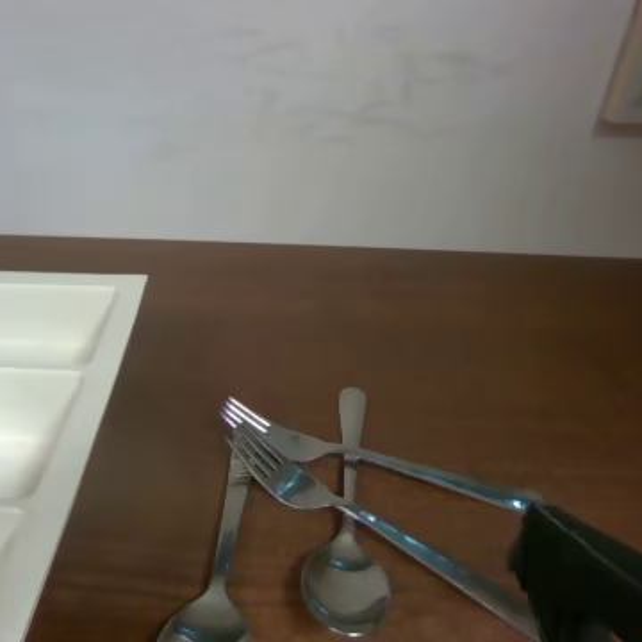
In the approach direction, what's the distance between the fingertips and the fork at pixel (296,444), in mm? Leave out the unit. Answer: 218
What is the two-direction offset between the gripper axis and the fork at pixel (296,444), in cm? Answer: 3.5 right; 14.5 down
